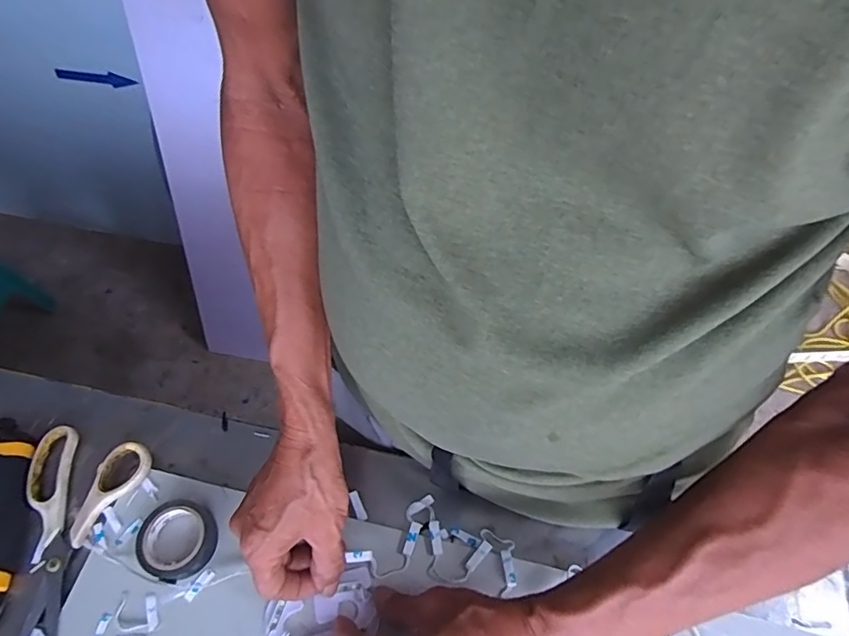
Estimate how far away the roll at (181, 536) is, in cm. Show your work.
Edges: (135, 540), (217, 540)
Real size: about 6.6 cm
Apparent size = 217 - 135 = 82 px
Focal length: about 520 px
Depth = focal length * real size / apparent size = 520 * 6.6 / 82 = 41.9 cm
